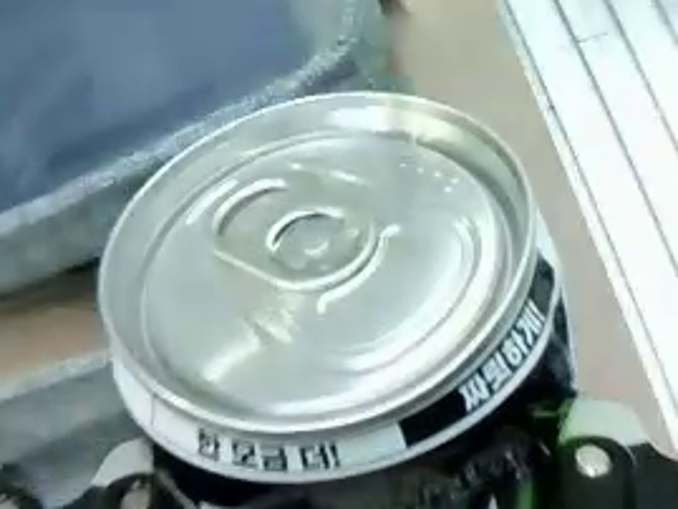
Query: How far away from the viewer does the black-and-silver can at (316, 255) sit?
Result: 4.5 in.
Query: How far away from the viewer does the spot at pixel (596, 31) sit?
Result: 20.8 in.
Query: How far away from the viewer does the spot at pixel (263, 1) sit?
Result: 15.7 in.
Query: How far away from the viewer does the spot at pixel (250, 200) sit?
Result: 4.8 in.
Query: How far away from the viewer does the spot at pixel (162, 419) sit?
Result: 4.3 in.
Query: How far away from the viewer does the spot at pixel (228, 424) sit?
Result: 4.1 in.
